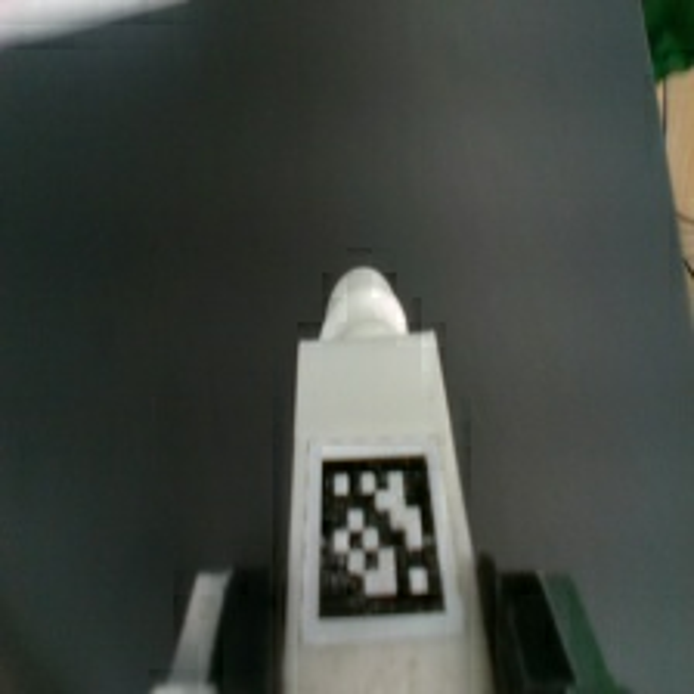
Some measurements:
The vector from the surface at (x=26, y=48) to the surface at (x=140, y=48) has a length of 4.9 cm.
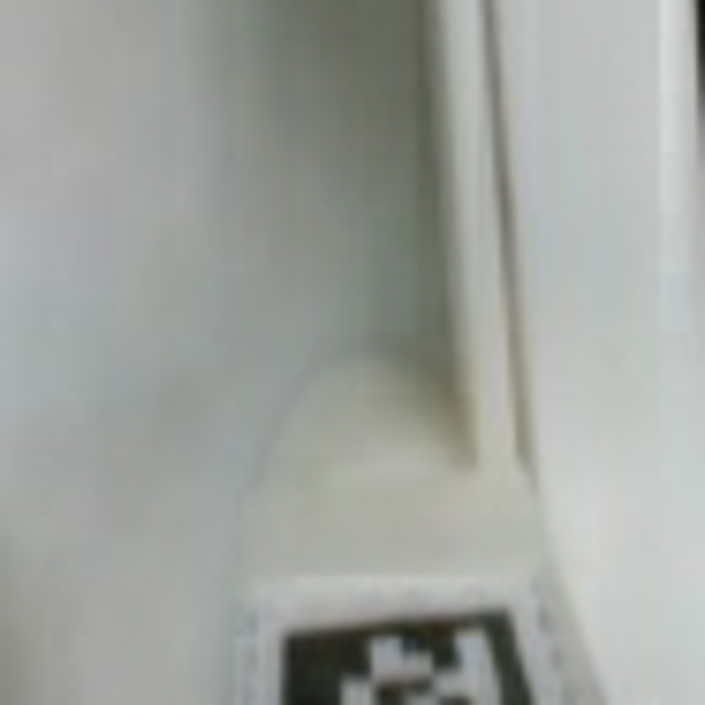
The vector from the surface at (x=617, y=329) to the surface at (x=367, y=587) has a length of 4.5 cm.
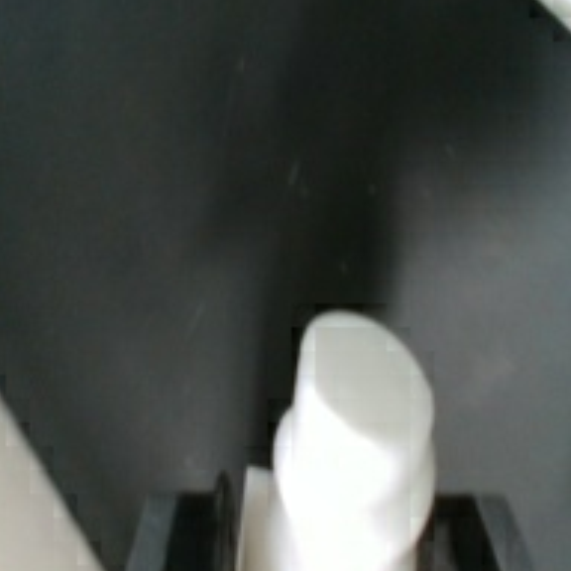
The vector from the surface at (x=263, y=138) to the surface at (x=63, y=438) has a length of 6.1 cm.
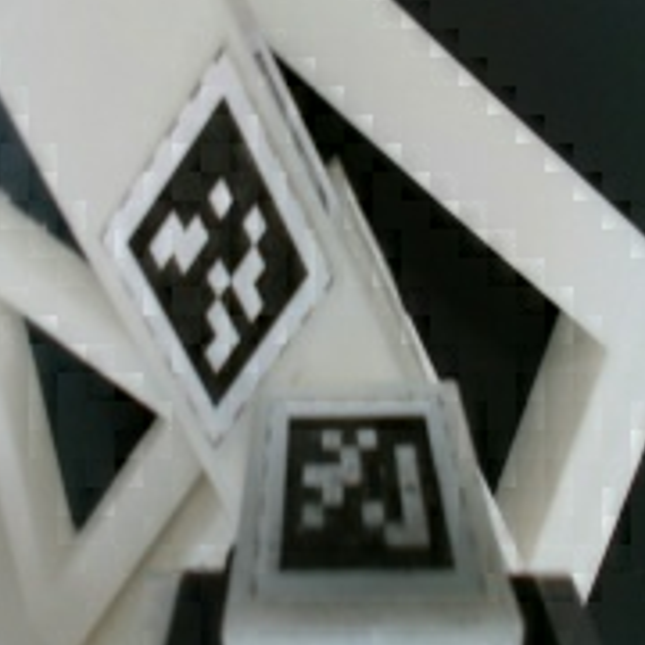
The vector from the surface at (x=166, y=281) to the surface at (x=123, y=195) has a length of 1.4 cm.
